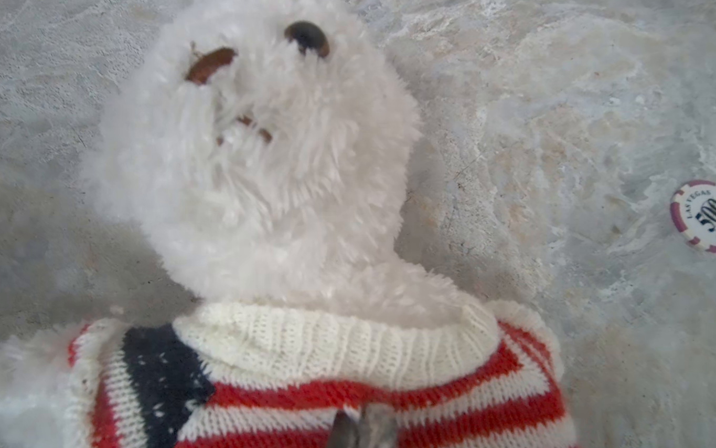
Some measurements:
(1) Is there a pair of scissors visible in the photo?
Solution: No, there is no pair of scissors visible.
(2) How far does the poker chip located at <709, 216> lie from the point of view of this shot, in cm?
Solution: 20.3 cm
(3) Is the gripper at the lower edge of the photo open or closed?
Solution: The gripper appears to be closed, or very nearly so.
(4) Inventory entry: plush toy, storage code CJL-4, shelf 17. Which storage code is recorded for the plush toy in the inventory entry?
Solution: CJL-4
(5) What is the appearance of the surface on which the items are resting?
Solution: A mottled grey, stone-like surface
